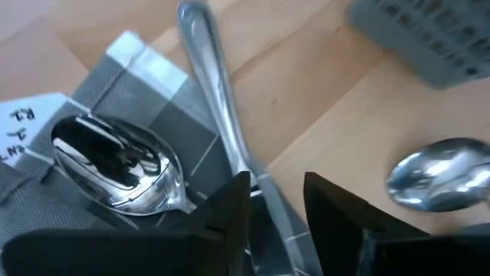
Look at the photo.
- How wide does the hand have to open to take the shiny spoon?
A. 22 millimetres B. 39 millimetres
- B
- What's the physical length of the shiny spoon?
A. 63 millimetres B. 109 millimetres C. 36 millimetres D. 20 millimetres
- A
